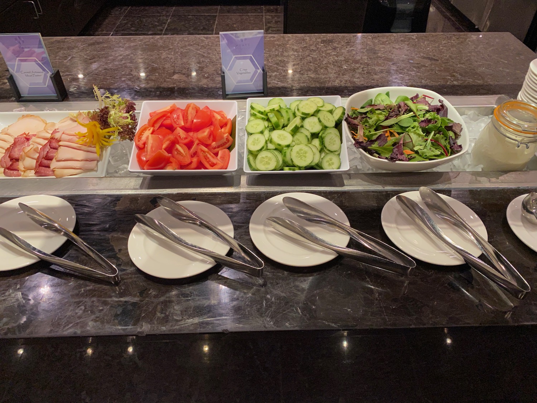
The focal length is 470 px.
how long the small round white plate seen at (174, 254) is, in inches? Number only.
6
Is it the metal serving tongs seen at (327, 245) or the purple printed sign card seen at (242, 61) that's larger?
metal serving tongs
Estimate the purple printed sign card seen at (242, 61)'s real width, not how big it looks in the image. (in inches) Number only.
3
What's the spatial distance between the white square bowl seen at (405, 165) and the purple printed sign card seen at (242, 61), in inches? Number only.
15
